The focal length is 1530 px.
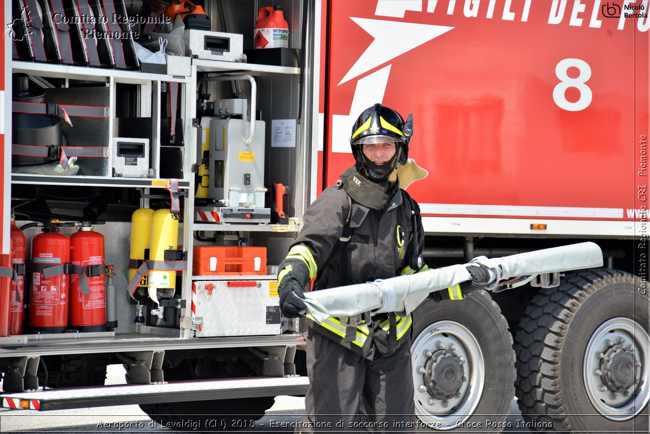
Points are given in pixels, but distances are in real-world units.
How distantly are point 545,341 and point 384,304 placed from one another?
4430 millimetres

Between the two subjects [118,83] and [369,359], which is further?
[118,83]

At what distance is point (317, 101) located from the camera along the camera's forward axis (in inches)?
425

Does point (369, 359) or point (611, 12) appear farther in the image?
point (611, 12)

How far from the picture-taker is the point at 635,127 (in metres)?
12.4

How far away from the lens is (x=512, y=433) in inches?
555

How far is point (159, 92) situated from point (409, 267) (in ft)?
9.06

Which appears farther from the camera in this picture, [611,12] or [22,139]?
[611,12]

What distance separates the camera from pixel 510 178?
38.4ft

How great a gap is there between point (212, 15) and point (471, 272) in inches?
172

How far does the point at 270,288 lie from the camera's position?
11195 millimetres

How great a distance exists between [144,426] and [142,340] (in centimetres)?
392

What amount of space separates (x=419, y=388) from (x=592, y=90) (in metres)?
2.81

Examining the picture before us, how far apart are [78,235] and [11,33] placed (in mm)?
2074

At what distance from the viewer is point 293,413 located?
1555 centimetres

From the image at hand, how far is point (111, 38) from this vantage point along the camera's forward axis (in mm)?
10227

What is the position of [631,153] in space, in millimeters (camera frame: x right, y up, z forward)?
(2483, 511, 12406)

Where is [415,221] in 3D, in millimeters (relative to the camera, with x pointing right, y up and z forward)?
(514, -24, 8719)

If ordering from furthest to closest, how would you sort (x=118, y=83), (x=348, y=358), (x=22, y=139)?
(x=118, y=83)
(x=22, y=139)
(x=348, y=358)

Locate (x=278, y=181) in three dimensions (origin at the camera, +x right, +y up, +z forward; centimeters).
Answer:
(-35, 28, 1177)

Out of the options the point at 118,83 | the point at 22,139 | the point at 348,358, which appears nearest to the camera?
the point at 348,358

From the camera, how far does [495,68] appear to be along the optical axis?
38.2 feet

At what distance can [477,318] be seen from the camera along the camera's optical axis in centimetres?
1153
